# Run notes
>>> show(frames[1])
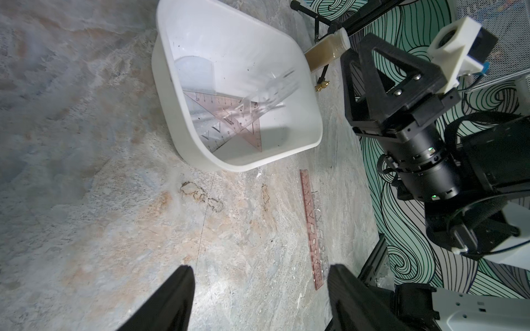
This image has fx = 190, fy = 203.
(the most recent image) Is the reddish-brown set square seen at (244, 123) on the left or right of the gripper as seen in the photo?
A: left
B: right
A: left
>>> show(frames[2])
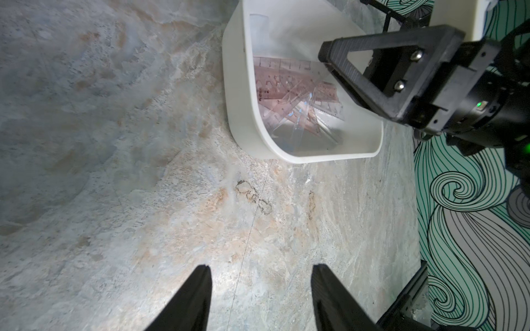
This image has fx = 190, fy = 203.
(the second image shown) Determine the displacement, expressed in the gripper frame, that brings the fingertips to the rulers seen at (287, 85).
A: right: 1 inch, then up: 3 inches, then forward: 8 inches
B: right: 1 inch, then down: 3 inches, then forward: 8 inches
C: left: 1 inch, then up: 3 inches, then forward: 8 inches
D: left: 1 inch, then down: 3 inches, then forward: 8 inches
A: right: 1 inch, then up: 3 inches, then forward: 8 inches
